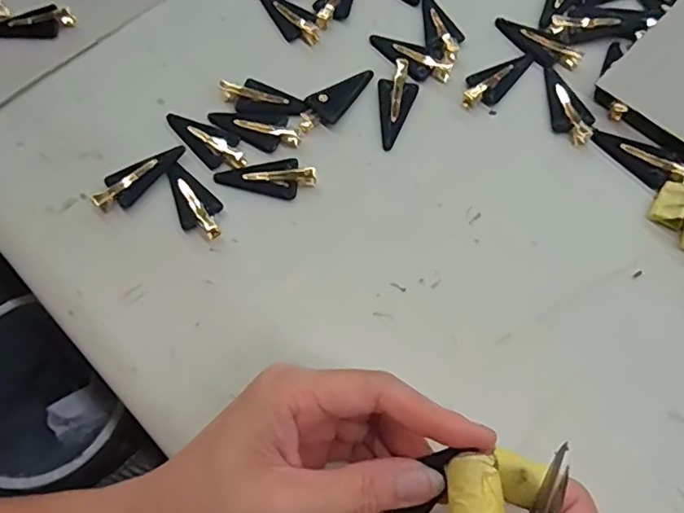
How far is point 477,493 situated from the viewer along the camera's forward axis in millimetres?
210

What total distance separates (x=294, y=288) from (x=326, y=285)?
0.018 m

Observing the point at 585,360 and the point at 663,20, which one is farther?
the point at 663,20

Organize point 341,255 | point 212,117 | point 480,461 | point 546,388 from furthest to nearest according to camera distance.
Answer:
point 212,117 → point 341,255 → point 546,388 → point 480,461

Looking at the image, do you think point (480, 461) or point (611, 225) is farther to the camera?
point (611, 225)

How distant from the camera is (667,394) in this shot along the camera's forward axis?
0.935 feet

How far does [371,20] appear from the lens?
0.387 meters

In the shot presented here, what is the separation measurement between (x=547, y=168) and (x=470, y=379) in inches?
5.58

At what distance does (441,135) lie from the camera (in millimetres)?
350

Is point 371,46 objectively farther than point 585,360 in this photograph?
Yes

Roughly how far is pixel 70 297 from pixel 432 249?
205 millimetres

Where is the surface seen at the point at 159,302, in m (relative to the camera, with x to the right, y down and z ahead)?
(-0.101, 0.025, 0.310)

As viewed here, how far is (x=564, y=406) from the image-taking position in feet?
0.917

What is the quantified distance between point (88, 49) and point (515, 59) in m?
0.288

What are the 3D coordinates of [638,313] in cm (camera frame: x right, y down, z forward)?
(16.0, 3.1, 30.2)

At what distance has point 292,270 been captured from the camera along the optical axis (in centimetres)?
31.8

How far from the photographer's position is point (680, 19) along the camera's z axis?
366 mm

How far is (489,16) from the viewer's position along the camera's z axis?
38.7cm

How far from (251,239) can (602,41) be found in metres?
0.265

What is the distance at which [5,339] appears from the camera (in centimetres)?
83.5

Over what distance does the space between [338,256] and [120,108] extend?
6.91 inches

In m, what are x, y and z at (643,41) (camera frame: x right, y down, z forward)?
(0.195, -0.139, 0.362)

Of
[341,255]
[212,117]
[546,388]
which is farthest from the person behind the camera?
[212,117]
